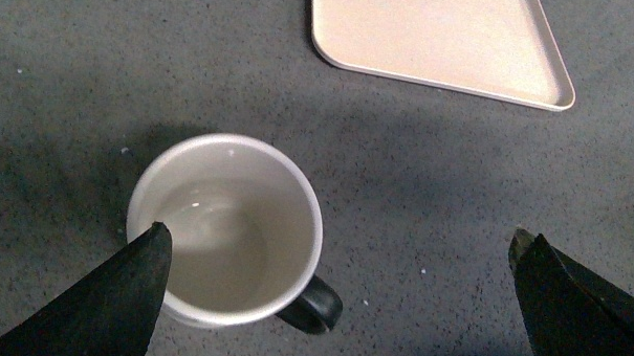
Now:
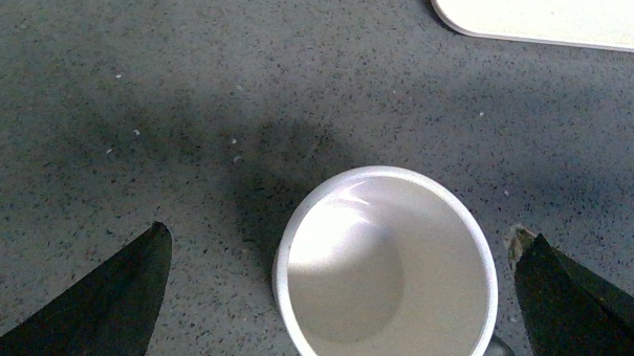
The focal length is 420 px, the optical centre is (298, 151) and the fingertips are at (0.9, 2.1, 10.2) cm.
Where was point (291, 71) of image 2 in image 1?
[185, 82]
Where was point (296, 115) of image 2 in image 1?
[185, 118]
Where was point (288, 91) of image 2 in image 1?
[180, 98]
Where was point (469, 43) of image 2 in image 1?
[343, 75]
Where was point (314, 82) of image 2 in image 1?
[205, 93]
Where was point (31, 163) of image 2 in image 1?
out of view
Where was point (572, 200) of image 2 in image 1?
[422, 205]
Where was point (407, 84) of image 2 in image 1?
[286, 101]
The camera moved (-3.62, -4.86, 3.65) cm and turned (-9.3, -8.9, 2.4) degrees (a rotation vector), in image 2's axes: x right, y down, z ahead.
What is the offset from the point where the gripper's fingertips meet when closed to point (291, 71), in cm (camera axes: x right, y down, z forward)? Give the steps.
Same point in image 1: (185, 82)
Lens distortion: small
Without the rotation = (185, 82) rotated by (9.3, 8.9, -2.4) degrees = (246, 16)
Disparity in y = 16 - 71 = -55 px
Pixels from centre = 16 - 151 = -135 px
Depth = (focal length * move down - pixels from centre * move ahead) / disparity = (420 * (-4.86) - (-135) * 3.65) / (-55) = (-2041.2 - (-492.75)) / (-55) = -1548.45 / (-55) = 28.2 cm
Right of the camera = (x - centre x) * depth / focal length = (291 - 298) * 28.2 / 420 = -0.5 cm
Down from the camera = (y - centre y) * depth / focal length = (71 - 151) * 28.2 / 420 = -5.4 cm
Offset = (right, down, depth) - fingertips = (-0.5, -5.4, 28.2) - (0.9, 2.1, 10.2) = (-1.4, -7.5, 18.0) cm
Between the fingers? no
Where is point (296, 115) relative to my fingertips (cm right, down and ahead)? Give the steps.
Same point in image 1: (185, 118)
Lens distortion: small
Without the rotation = (185, 118) rotated by (9.3, 8.9, -2.4) degrees = (248, 53)
Disparity in y = 53 - 115 = -62 px
Pixels from centre = 53 - 151 = -98 px
Depth = (focal length * move down - pixels from centre * move ahead) / disparity = (420 * (-4.86) - (-98) * 3.65) / (-62) = (-2041.2 - (-357.7)) / (-62) = -1683.5 / (-62) = 27.2 cm
Right of the camera = (x - centre x) * depth / focal length = (296 - 298) * 27.2 / 420 = -0.1 cm
Down from the camera = (y - centre y) * depth / focal length = (115 - 151) * 27.2 / 420 = -2.3 cm
Offset = (right, down, depth) - fingertips = (-0.1, -2.3, 27.2) - (0.9, 2.1, 10.2) = (-1.0, -4.4, 17.0) cm
Between the fingers? no
